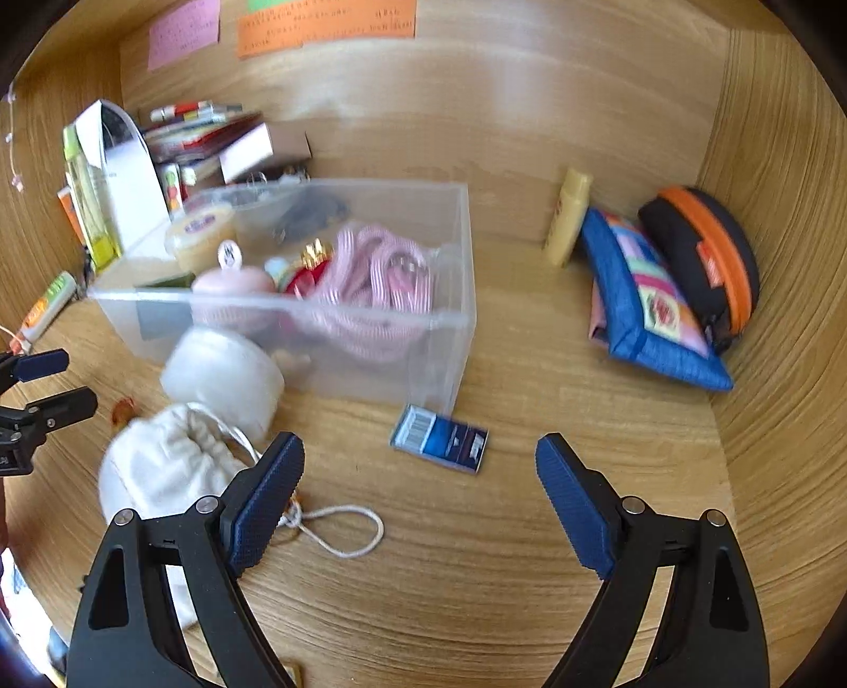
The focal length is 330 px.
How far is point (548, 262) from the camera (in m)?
0.308
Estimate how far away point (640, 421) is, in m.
0.185
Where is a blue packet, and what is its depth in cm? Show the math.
Location: (440, 440)
Endpoints: (396, 424), (483, 453)
Span in the image = sqrt((483 - 396)^2 + (453 - 424)^2) = 92 px
Physical span ≈ 4.8 cm
Distance = focal length * physical span / span in the image = 330 * 4.8 / 92 = 17.2 cm
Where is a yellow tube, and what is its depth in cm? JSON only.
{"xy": [569, 217], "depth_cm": 25.8}
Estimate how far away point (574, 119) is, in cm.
22.8
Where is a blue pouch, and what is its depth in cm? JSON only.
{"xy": [646, 313], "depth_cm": 17.2}
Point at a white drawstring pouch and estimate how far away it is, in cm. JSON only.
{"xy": [164, 466], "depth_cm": 10.2}
